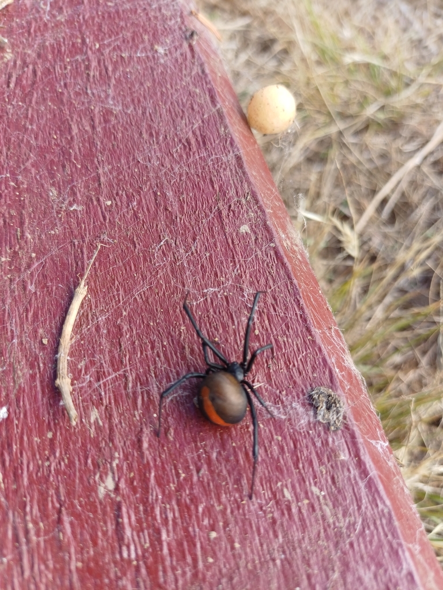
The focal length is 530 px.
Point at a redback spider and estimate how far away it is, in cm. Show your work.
Pixel: (224, 385)
Endpoints: (186, 300), (251, 498)
Apparent span = sqrt((251 - 186)^2 + (498 - 300)^2) = 208 px
Physical span ≈ 3.0 cm
Depth = focal length * physical span / apparent span = 530 * 3.0 / 208 = 7.6 cm
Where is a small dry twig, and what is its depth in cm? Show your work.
Pixel: (66, 344)
Endpoints: (71, 422), (100, 244)
Apparent span = sqrt((100 - 71)^2 + (422 - 244)^2) = 180 px
Physical span ≈ 2.8 cm
Depth = focal length * physical span / apparent span = 530 * 2.8 / 180 = 8.2 cm
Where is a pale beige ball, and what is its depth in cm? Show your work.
Pixel: (271, 109)
Endpoints: (254, 128), (289, 91)
Apparent span = sqrt((289 - 254)^2 + (128 - 91)^2) = 51 px
Physical span ≈ 1.0 cm
Depth = focal length * physical span / apparent span = 530 * 1.0 / 51 = 10.4 cm
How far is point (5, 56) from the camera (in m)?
0.108
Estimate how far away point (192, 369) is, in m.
0.083
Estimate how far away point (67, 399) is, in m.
0.080
